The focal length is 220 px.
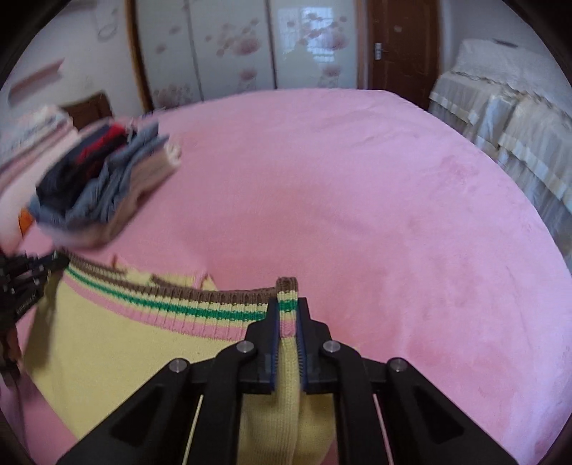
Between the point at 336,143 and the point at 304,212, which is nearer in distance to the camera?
the point at 304,212

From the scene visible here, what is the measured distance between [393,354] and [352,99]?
94.6cm

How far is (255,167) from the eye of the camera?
0.328 metres

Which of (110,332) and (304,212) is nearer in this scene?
(110,332)

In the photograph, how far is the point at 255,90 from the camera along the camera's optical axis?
5.107ft

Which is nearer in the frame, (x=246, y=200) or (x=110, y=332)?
(x=110, y=332)

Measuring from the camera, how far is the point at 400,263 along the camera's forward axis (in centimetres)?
18.3

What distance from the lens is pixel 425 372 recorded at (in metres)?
0.115

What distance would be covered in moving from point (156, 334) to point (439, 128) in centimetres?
75.9

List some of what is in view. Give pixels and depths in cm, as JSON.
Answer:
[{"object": "pink blanket", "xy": [375, 200], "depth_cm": 24.6}]

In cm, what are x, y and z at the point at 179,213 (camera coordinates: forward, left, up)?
(27.1, 14.6, 4.5)

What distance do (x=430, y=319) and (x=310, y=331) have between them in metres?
0.120

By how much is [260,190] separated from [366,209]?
0.137 metres

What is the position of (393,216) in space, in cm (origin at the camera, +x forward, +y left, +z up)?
(22.6, -12.0, 3.4)

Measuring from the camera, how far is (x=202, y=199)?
285 mm

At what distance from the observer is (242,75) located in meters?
1.447

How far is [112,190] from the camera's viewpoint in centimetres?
23.7

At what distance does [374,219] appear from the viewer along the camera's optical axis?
0.225 m
